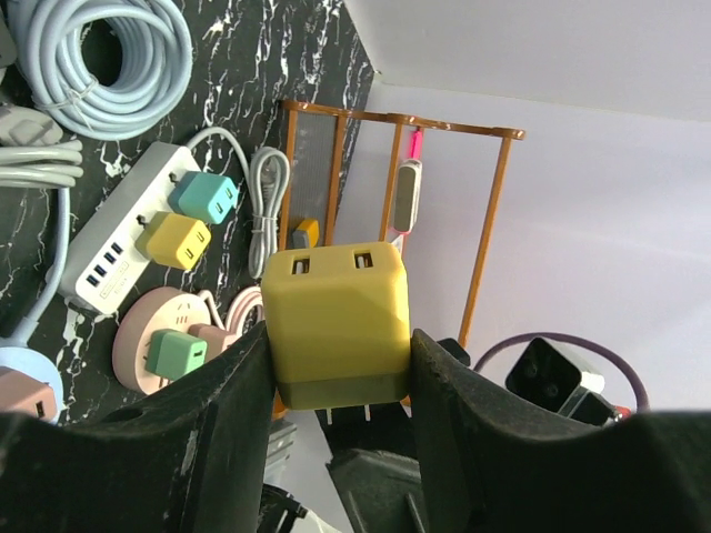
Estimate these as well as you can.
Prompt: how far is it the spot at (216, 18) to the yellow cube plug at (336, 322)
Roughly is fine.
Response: Roughly 43 cm

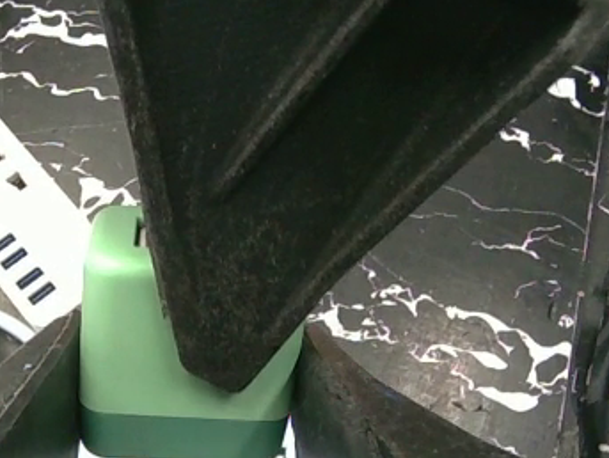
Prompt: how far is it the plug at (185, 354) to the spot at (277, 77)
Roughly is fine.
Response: Roughly 5 cm

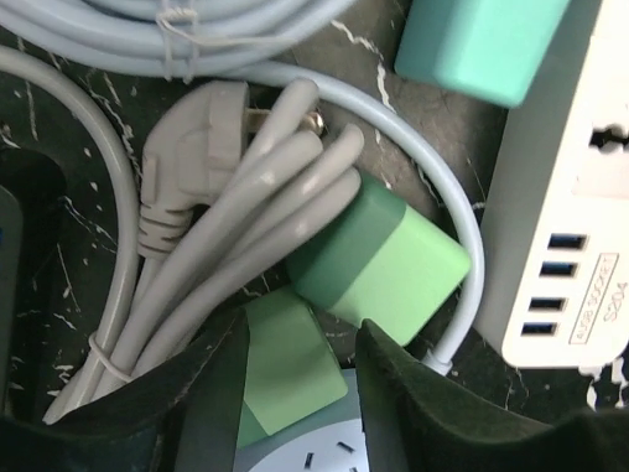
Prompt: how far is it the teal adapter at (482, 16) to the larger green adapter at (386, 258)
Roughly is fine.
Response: Roughly 7 cm

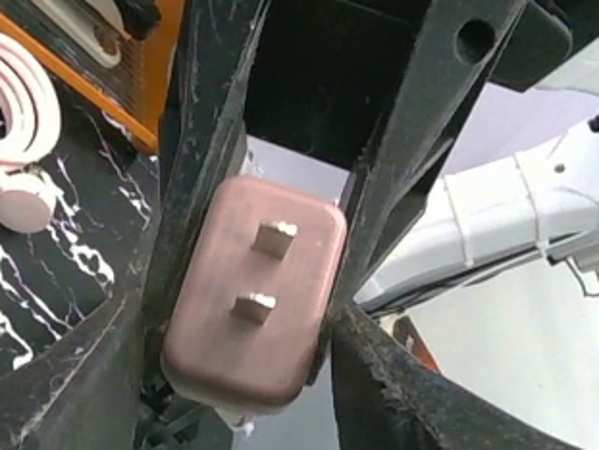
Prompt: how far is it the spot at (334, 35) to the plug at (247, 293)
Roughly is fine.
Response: Roughly 9 cm

